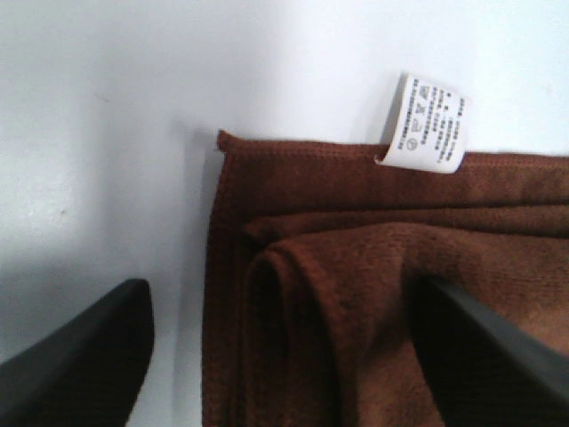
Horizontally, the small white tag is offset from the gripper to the right.
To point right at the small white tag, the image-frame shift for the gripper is up.
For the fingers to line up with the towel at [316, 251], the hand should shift 0.008 metres to the right.
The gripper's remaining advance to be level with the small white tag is 0.045 metres.
